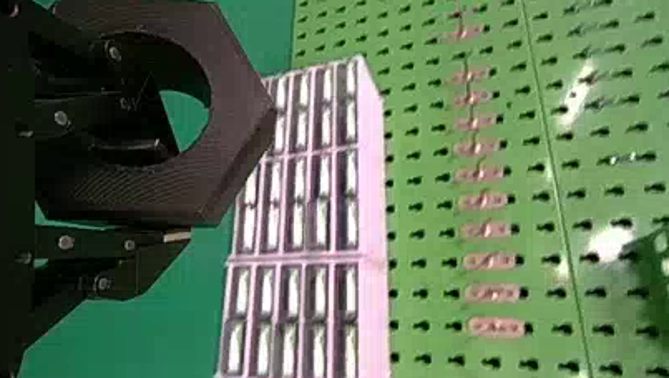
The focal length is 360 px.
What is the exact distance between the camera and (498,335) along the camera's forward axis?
0.529 metres

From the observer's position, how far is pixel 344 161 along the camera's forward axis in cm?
55.0

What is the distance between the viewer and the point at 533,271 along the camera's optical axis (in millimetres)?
540

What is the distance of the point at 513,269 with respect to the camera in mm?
550

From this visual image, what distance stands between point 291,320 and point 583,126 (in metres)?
0.551

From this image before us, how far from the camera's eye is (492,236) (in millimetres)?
576

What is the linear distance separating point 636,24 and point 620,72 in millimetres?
93

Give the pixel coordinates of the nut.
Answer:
[238, 116]

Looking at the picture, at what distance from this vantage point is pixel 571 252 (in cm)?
53.0

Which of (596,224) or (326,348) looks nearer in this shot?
(326,348)

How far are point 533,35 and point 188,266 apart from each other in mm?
707

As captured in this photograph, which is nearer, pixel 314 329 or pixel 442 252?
pixel 314 329

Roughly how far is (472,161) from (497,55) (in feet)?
0.714

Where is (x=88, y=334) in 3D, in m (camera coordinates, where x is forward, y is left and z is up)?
(0.376, 0.262, -0.155)

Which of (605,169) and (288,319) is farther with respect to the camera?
(605,169)

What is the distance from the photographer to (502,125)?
2.057 feet

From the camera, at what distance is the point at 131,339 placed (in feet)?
1.316

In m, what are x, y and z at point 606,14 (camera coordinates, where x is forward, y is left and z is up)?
(0.622, -0.475, 0.306)
